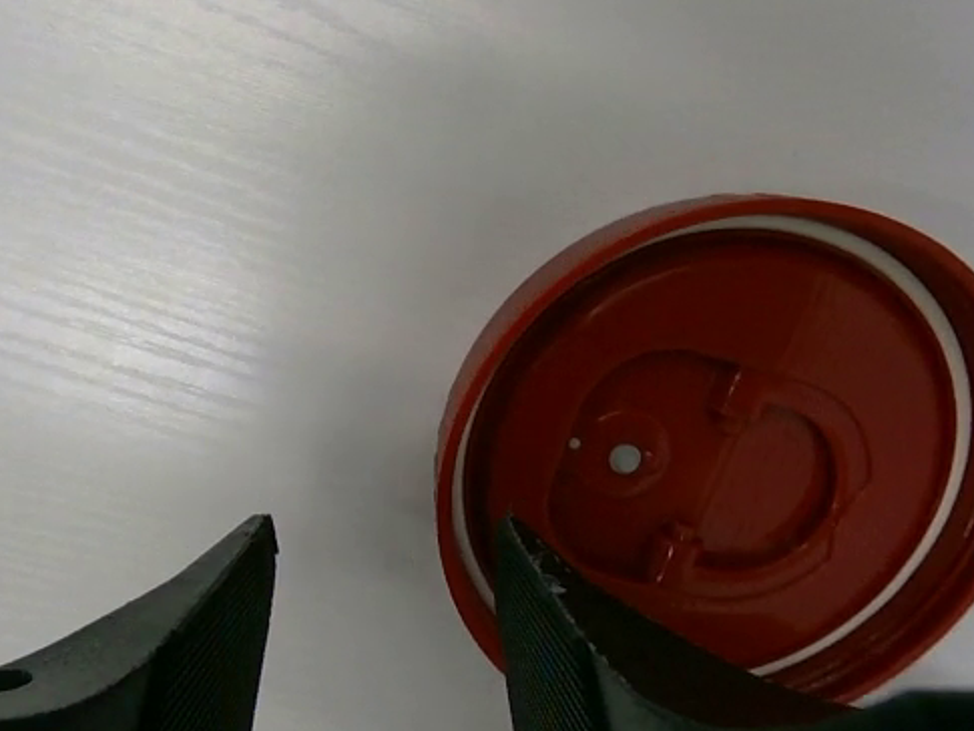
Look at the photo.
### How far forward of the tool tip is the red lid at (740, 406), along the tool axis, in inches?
0.9 in.

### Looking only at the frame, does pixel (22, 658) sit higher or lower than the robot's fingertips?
Lower.

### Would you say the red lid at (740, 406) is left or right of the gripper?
Right.

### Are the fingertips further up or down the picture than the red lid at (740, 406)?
Down.

